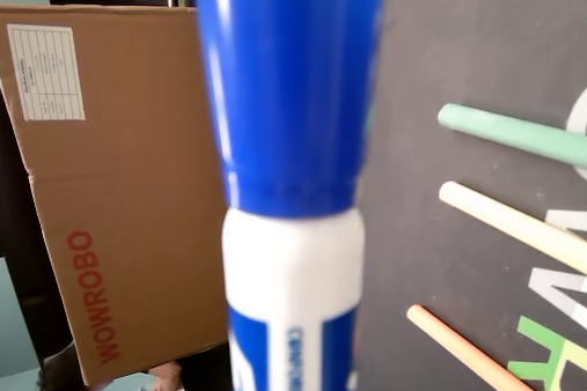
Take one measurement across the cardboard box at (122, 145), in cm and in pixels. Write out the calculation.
Actual size ≈ 39.4 cm
Endpoints: (86, 6), (178, 356)
Size in pixels = sqrt((178 - 86)^2 + (356 - 6)^2) = 362 px
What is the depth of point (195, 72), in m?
0.41
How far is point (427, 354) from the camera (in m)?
0.23
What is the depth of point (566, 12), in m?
0.13
